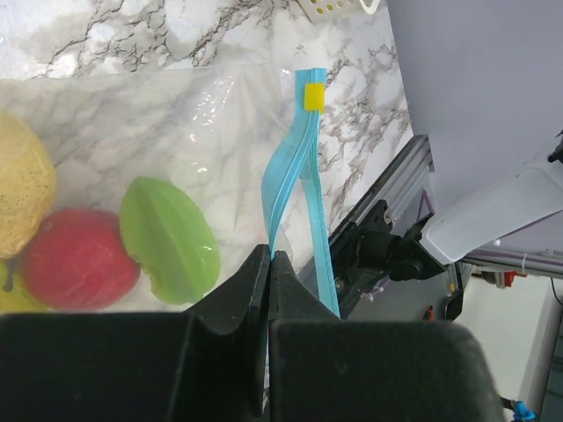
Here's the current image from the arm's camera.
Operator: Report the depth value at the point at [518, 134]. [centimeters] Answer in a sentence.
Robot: The distance from the camera to the point at [518, 134] is 61.7 centimeters.
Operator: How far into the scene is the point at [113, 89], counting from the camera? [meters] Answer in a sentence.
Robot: The point at [113, 89] has a depth from the camera of 0.287 meters.
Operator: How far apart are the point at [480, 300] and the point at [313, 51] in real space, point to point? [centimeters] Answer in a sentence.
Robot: The point at [313, 51] lies at a distance from the point at [480, 300] of about 282.2 centimeters.
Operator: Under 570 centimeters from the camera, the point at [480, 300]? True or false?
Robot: True.
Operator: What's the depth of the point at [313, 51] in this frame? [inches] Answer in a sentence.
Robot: Relative to the camera, the point at [313, 51] sits at a depth of 18.0 inches.
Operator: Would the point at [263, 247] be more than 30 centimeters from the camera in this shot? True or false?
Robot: False.
